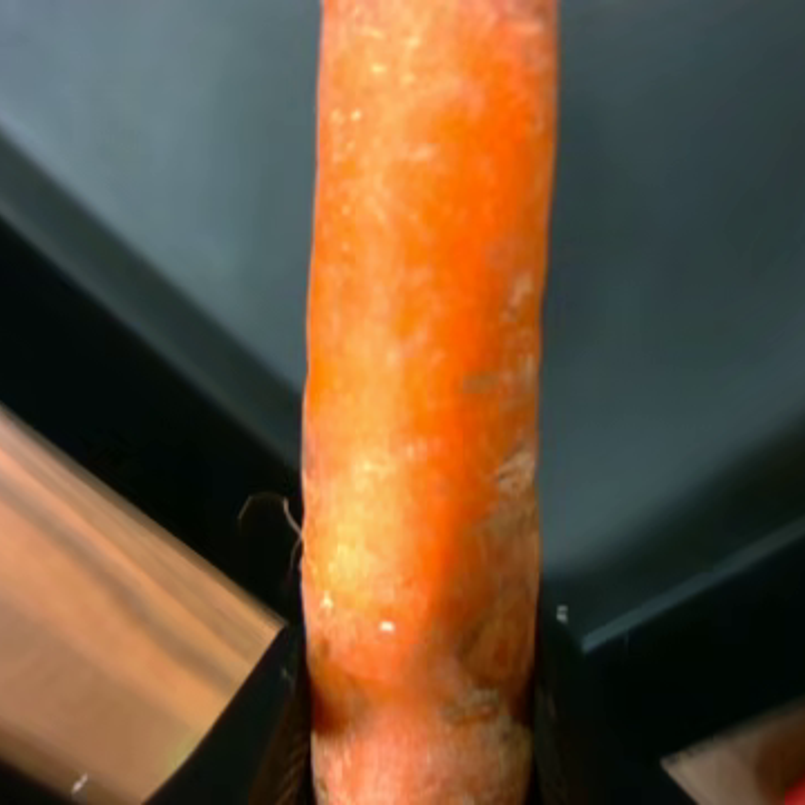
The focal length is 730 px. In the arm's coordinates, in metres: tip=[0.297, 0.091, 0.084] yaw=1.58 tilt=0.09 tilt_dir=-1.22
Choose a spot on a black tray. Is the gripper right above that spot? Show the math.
Black tray: pixel (785, 247)
Where the gripper would land: (459, 363)
Gap right in the picture ~ 0.070 m
Gap up in the picture ~ 0.032 m
Picture right, in the arm's axes = (cos(yaw), sin(yaw)) = (cos(1.58), sin(1.58)) = (-0.009, 1.000)
Picture up, in the arm's axes = (-sin(yaw), cos(yaw)) = (-1.000, -0.009)
Move = gap right * picture right + gap up * picture up = 0.070 * (-0.009, 1.000) + 0.032 * (-1.000, -0.009) = (-0.033, 0.070) m
New position = tip + move = (0.297, 0.091) + (-0.033, 0.070) = (0.264, 0.161) m
Length of the move = sqrt((-0.033)**2 + 0.070**2) = 0.077 m
Lined up (within 0.02 m)? 0.077 >= 0.02, so no
